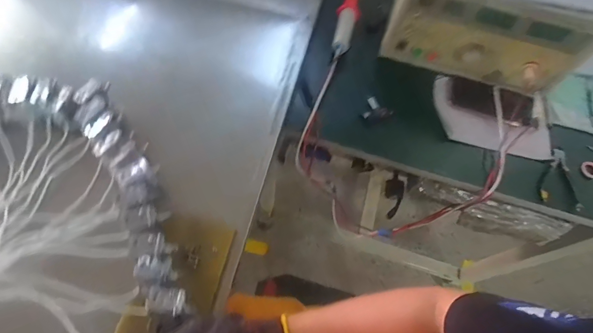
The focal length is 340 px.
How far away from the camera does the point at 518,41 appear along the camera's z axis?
0.611 m

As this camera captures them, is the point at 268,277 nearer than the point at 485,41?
No

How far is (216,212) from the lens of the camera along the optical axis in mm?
793

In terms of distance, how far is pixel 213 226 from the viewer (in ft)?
1.540

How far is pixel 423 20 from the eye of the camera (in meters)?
0.627

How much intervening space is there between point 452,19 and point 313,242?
2.968ft

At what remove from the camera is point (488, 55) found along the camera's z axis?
0.628 meters

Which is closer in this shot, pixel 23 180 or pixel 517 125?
pixel 23 180

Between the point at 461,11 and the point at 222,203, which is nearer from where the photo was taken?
the point at 461,11

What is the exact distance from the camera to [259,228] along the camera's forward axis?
129.5cm

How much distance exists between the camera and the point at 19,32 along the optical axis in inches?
82.83

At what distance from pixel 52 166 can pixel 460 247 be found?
4.380 feet

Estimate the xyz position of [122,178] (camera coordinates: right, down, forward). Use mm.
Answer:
(-227, 16, 436)

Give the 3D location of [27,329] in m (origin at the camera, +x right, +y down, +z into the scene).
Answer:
(-0.410, 0.249, 0.507)

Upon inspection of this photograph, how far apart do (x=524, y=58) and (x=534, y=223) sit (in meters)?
0.319

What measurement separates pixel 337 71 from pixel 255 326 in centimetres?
50.0

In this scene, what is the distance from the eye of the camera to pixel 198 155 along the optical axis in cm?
79.9

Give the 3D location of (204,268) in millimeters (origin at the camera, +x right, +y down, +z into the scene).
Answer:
(-120, 132, 441)

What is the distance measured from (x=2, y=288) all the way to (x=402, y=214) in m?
1.250

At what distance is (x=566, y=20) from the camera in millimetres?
571

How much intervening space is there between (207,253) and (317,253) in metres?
0.906

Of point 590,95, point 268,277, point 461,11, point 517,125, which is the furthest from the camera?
point 268,277

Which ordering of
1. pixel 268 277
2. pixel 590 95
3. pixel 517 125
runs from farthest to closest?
pixel 268 277
pixel 590 95
pixel 517 125
